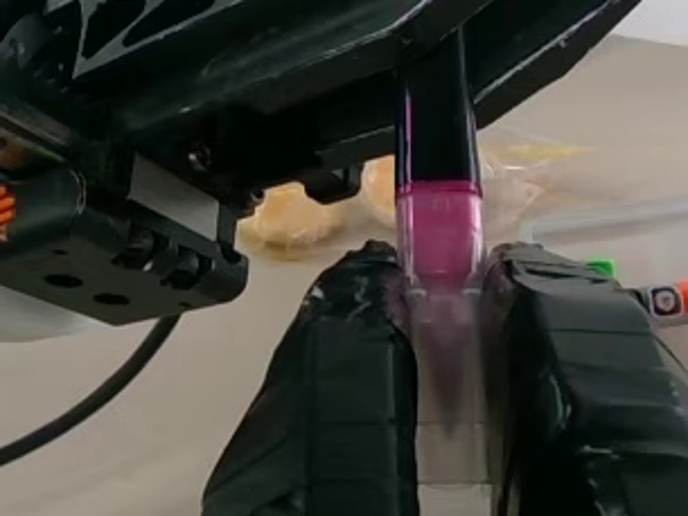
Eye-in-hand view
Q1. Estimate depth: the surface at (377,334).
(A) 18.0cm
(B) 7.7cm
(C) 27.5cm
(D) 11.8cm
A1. (B) 7.7cm

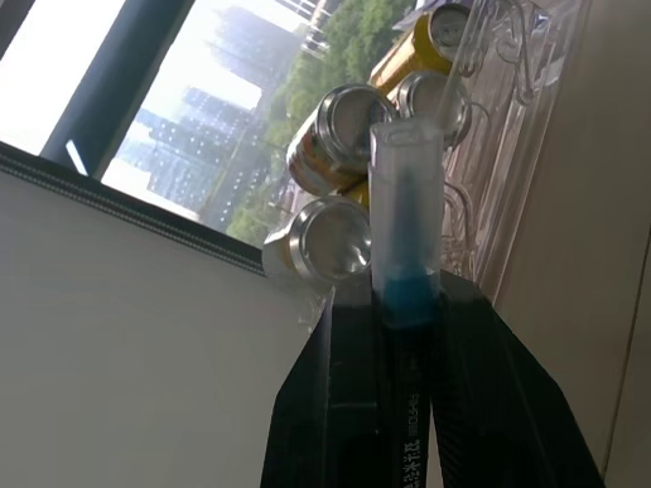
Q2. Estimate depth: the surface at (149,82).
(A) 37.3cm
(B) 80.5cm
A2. (B) 80.5cm

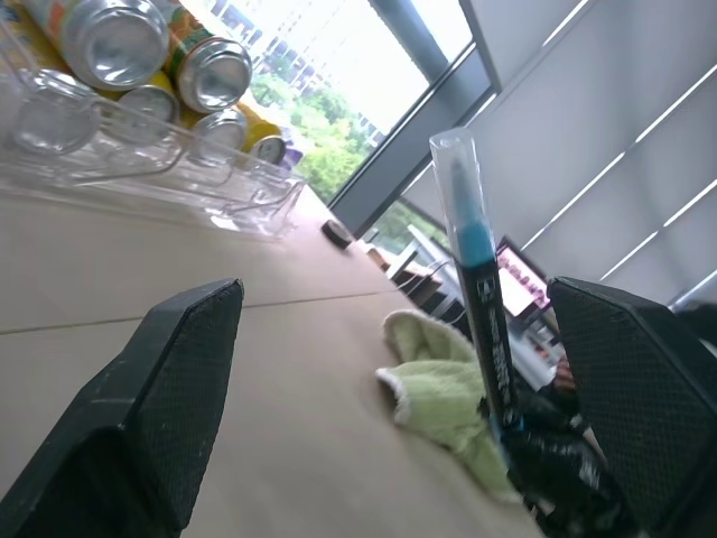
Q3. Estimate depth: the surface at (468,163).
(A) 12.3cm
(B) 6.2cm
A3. (A) 12.3cm

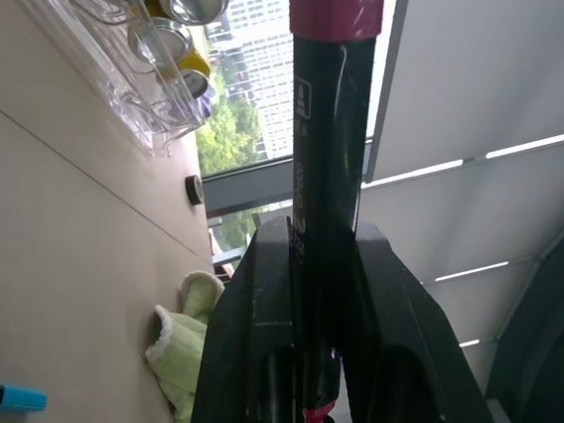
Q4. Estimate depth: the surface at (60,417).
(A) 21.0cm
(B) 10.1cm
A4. (A) 21.0cm

